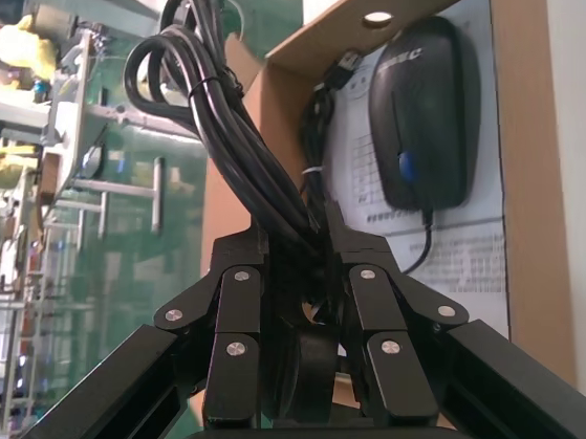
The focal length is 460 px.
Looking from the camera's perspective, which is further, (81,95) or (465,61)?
(81,95)

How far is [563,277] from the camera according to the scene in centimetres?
20.7

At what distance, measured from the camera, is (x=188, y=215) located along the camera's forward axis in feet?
8.066

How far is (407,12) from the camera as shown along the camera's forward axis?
0.898 ft

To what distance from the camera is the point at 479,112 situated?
0.236 metres

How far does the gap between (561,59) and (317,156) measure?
0.556 feet

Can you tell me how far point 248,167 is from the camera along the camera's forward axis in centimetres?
14.1

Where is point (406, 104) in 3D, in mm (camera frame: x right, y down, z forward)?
(58, -60, 239)

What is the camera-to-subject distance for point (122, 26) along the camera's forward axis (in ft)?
7.280

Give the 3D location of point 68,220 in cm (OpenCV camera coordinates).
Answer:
(-252.3, 1.2, 497.0)

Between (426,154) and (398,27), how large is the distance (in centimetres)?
10.1

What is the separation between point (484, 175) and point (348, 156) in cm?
10.9

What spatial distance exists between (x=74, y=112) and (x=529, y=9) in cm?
164.8

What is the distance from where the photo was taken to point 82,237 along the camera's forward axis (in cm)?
465.6

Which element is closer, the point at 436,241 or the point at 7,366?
the point at 436,241

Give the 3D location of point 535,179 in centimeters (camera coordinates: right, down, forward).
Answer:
(10.4, -1.7, 20.2)

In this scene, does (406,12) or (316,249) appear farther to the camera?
(406,12)

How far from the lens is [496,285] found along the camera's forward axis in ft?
0.736

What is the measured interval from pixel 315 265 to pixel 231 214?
276 millimetres

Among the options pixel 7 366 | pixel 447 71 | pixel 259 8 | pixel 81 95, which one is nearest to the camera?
pixel 447 71

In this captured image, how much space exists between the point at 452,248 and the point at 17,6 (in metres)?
2.303

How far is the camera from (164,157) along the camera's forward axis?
114.74 inches

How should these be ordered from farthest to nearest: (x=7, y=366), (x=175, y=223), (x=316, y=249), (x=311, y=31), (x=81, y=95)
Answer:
(x=7, y=366)
(x=175, y=223)
(x=81, y=95)
(x=311, y=31)
(x=316, y=249)
